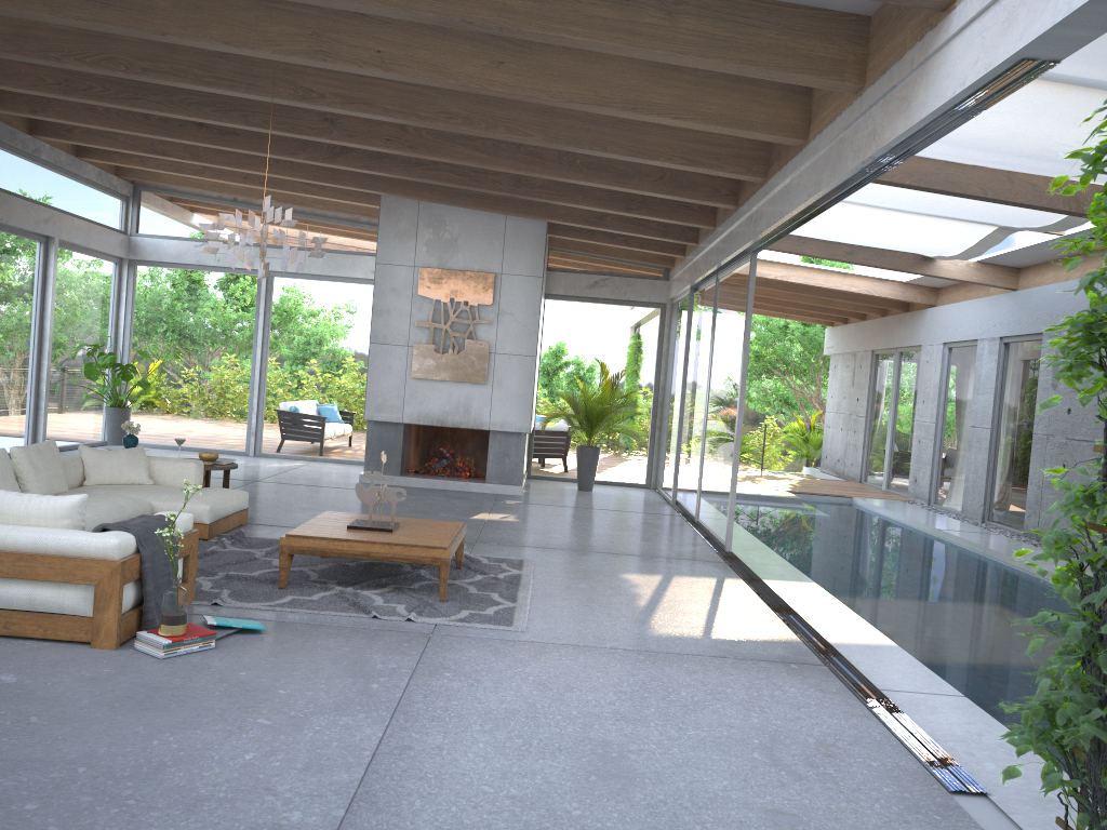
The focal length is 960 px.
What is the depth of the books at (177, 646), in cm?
457.7
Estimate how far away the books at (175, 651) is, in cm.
456.2
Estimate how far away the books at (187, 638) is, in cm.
457.1
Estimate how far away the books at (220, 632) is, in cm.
485.4
